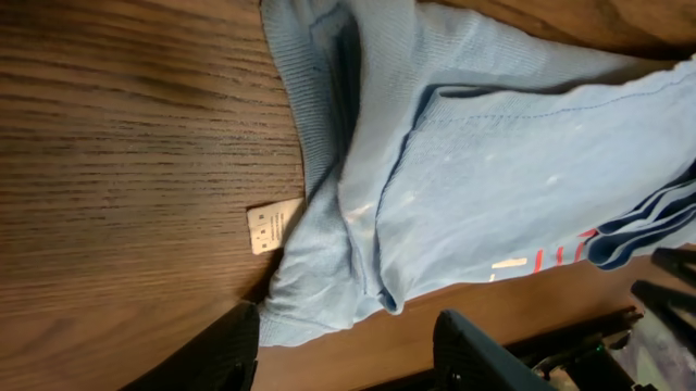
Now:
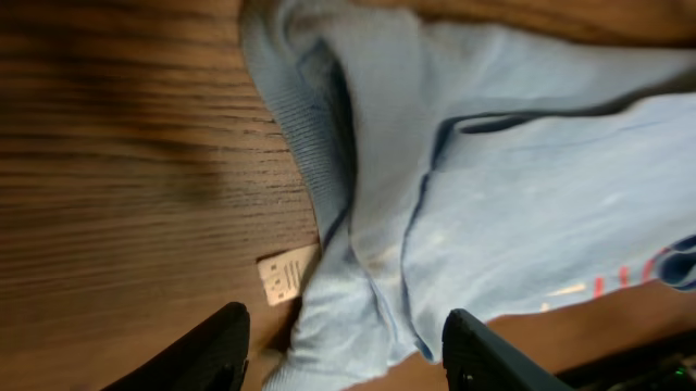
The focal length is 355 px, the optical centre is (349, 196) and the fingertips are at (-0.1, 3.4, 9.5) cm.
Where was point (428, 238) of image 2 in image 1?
[401, 197]
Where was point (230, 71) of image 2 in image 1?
[247, 26]
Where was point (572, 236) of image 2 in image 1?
[520, 209]
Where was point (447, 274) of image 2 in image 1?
[413, 234]
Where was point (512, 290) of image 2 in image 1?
[466, 257]
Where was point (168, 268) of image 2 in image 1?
[165, 209]
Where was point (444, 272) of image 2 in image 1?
[411, 232]
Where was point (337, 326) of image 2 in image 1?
[313, 276]
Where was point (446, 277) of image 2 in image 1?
[412, 238]
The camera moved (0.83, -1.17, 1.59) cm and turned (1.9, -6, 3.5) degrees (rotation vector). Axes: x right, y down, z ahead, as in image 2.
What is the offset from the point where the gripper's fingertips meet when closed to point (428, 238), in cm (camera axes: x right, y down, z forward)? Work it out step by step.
Same point in image 1: (401, 197)
Lens distortion: small
Without the rotation = (401, 197) rotated by (-1.9, 6, -3.5) degrees = (440, 205)
Disparity in y = 205 - 238 = -33 px
Pixels from centre = 205 - 196 = 9 px
Depth = (focal length × move down - pixels from centre × move ahead) / disparity = (355 × (-1.17) - 9 × 1.59) / (-33) = (-415.35 - 14.31) / (-33) = -429.66 / (-33) = 13.0 cm
Right of the camera = (x - centre x) × depth / focal length = (428 - 349) × 13.0 / 355 = 2.9 cm
Down from the camera = (y - centre y) × depth / focal length = (238 - 196) × 13.0 / 355 = 1.5 cm
From the fingertips = (right, down, depth) - fingertips = (2.9, 1.5, 13.0) - (-0.1, 3.4, 9.5) = (3.0, -1.9, 3.5) cm
Is that point where the fingertips would close? no
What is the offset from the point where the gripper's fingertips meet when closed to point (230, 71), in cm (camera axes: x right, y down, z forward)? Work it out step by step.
Same point in image 1: (247, 26)
Lens distortion: small
Without the rotation = (247, 26) rotated by (-1.9, 6, -3.5) degrees = (278, 49)
Disparity in x = 278 - 230 = 48 px
Pixels from centre = 278 - 349 = -71 px
Depth = (focal length × move right - pixels from centre × move ahead) / disparity = (355 × 0.83 - (-71) × 1.59) / 48 = (294.65 - (-112.89)) / 48 = 407.54 / 48 = 8.5 cm
Right of the camera = (x - centre x) × depth / focal length = (230 - 349) × 8.5 / 355 = -2.8 cm
Down from the camera = (y - centre y) × depth / focal length = (71 - 196) × 8.5 / 355 = -3.0 cm
From the fingertips = (right, down, depth) - fingertips = (-2.8, -3.0, 8.5) - (-0.1, 3.4, 9.5) = (-2.7, -6.4, -1.0) cm
Is that point where the fingertips would close? no
